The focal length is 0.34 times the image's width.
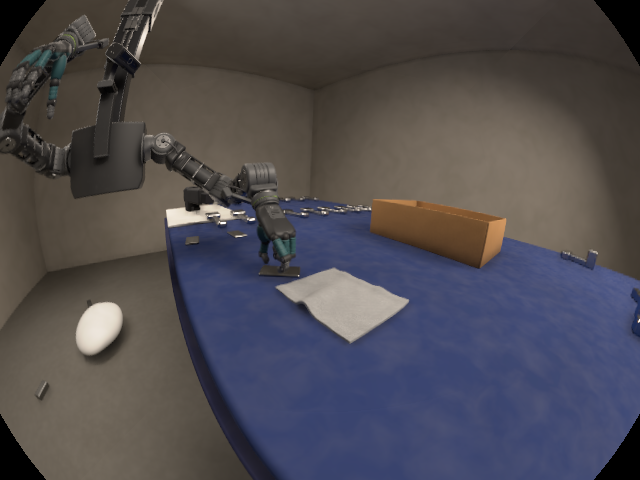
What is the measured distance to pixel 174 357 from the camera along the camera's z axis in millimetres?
987

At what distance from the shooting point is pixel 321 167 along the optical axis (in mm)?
3946

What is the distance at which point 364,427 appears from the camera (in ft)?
0.479

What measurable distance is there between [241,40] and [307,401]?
10.917 feet

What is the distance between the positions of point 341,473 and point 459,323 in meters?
0.292

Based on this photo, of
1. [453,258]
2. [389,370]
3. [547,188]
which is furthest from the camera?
[547,188]

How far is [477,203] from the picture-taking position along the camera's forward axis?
2029 mm

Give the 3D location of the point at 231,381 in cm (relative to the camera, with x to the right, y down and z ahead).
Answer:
(-9.6, 15.3, 19.0)

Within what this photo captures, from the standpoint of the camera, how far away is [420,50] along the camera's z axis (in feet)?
6.144

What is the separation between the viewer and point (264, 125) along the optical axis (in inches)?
131.24

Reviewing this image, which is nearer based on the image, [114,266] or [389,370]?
[389,370]

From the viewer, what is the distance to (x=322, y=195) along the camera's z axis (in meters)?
4.042

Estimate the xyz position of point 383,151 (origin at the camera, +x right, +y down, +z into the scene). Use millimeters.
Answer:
(914, -1274, 2895)

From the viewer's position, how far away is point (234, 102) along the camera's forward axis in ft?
9.429

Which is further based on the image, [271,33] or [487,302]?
[271,33]

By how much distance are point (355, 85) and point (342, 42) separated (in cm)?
104.1

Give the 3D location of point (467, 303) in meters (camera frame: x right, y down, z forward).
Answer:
(0.290, 0.125, 0.351)

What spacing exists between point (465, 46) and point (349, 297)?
3153 millimetres

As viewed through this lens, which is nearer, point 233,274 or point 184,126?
point 233,274

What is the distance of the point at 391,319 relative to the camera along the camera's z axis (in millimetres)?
320

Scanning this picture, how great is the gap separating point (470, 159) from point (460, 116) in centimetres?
54.8

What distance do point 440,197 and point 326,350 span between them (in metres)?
2.672

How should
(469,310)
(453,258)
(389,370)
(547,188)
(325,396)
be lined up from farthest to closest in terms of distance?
(547,188), (453,258), (469,310), (389,370), (325,396)
